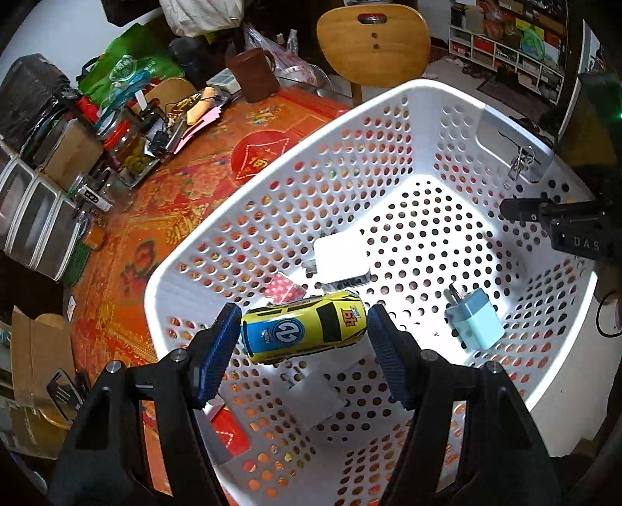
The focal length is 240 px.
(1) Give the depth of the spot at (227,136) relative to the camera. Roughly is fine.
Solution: ~43 cm
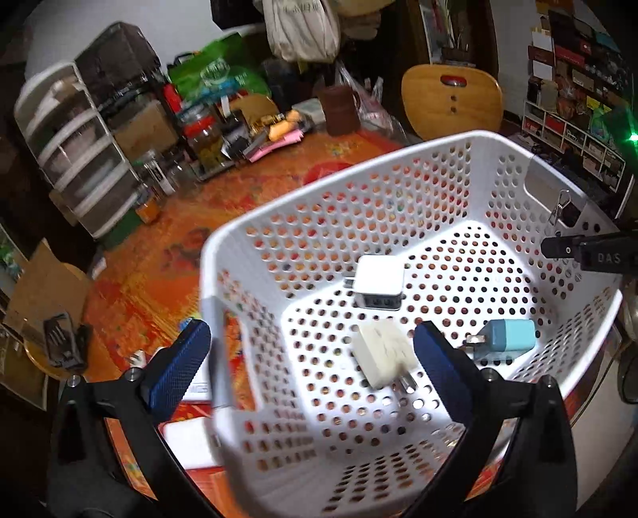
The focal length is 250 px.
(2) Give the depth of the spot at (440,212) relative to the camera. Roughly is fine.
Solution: ~25 cm
